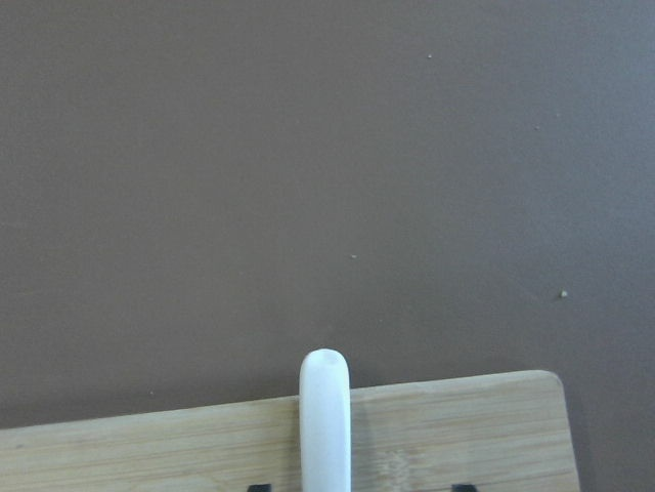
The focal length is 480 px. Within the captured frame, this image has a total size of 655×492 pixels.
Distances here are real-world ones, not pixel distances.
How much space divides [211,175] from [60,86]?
7.4 centimetres

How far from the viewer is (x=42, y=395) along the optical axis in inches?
7.03

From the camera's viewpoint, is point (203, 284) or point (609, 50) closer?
point (203, 284)

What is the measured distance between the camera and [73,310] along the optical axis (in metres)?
0.184

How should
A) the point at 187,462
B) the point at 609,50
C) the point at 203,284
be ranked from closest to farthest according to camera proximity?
the point at 187,462
the point at 203,284
the point at 609,50

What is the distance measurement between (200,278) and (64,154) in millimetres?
76

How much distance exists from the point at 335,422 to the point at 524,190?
0.121 meters

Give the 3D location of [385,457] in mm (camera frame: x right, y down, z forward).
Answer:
(20, 72, 165)

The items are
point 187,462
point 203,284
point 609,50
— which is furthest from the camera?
point 609,50

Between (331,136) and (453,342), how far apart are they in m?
0.097

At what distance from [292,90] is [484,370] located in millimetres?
138

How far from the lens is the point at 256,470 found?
163 millimetres

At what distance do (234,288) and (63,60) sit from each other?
0.396 ft

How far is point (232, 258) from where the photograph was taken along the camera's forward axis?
18.9 centimetres

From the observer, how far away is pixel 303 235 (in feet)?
0.628

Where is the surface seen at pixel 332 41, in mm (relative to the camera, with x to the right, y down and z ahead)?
(2, -89, 204)

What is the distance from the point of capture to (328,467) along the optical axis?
0.152m

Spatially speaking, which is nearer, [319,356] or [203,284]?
[319,356]

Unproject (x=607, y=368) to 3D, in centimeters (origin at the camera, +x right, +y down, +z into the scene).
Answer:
(11.0, 4.7, 18.7)

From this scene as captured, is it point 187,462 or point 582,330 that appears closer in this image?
point 187,462

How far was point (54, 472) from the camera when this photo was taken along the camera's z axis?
15.9 centimetres

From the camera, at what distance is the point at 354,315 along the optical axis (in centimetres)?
18.7

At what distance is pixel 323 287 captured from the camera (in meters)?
0.188
